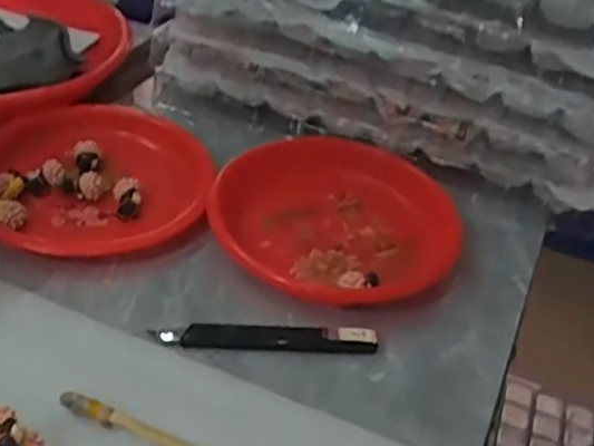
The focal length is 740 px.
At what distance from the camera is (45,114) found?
623 mm

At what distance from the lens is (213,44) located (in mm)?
650

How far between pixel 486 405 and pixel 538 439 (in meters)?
0.766

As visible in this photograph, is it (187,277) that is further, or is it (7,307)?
(187,277)

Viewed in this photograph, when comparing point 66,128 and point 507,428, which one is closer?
point 66,128

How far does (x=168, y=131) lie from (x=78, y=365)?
0.794 ft

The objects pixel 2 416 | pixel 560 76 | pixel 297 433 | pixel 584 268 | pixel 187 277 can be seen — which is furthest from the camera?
pixel 584 268

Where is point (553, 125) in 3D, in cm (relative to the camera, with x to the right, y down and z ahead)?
(19.4, -7.4, 56.9)

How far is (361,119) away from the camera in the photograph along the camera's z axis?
63.0 centimetres

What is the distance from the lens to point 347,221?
0.576 metres

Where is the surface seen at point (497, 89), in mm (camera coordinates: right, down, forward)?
(160, -106, 598)

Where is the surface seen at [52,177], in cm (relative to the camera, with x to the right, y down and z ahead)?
(-18.3, -3.4, 55.1)

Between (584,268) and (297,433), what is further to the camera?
(584,268)

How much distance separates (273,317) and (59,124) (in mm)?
271

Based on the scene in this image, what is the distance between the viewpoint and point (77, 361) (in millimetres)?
428

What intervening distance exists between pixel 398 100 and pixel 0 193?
31.8cm

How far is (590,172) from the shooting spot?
0.579 meters

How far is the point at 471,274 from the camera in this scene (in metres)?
0.542

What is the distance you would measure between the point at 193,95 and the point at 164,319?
278mm

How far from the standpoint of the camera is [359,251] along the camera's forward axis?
0.546 m

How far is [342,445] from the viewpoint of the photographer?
1.349ft

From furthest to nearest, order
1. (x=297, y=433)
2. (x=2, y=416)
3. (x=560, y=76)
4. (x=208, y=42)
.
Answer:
(x=208, y=42) > (x=560, y=76) > (x=297, y=433) > (x=2, y=416)

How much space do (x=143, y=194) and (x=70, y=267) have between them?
8.8cm
